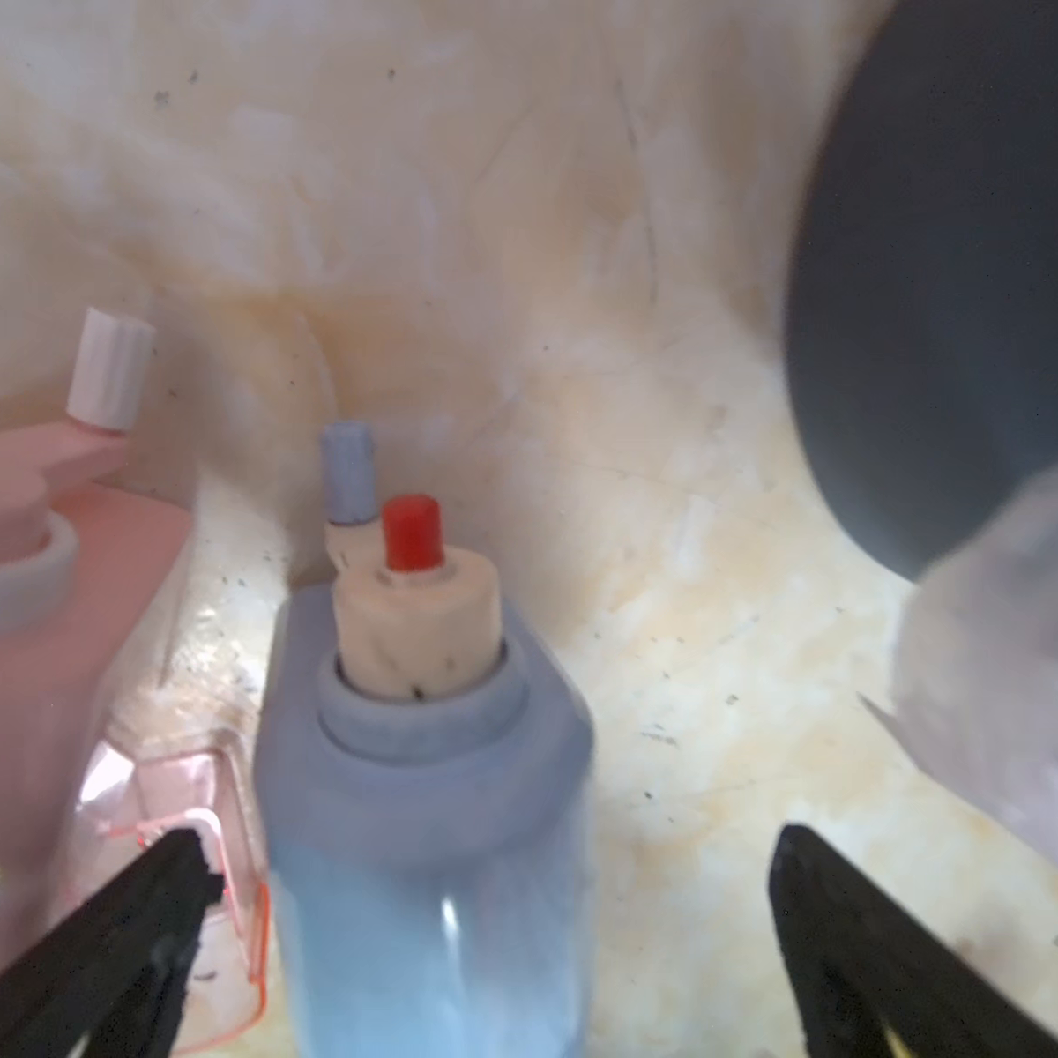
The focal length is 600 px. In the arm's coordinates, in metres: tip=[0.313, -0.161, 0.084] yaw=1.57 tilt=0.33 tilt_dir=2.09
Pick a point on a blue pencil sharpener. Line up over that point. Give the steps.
Blue pencil sharpener: at (416, 825)
Where the gripper would land: (484, 859)
Error right in the picture ≈ -0.012 m
Error up in the picture ≈ 0.018 m
Picture right, in the arm's axes = (cos(yaw), sin(yaw)) = (cos(1.57), sin(1.57)) = (0.001, 1.000)
Picture up, in the arm's axes = (-sin(yaw), cos(yaw)) = (-1.000, 0.001)
Move = error right × picture right + error up × picture up = -0.012 × (0.001, 1.000) + 0.018 × (-1.000, 0.001) = (-0.018, -0.012) m
Goal = tip + move = (0.313, -0.161) + (-0.018, -0.012) = (0.295, -0.173) m
Length of the move = √((-0.018)² + (-0.012)²) = 0.022 m
Lined up already (within 0.02 m)? 0.022 ≥ 0.02, so no
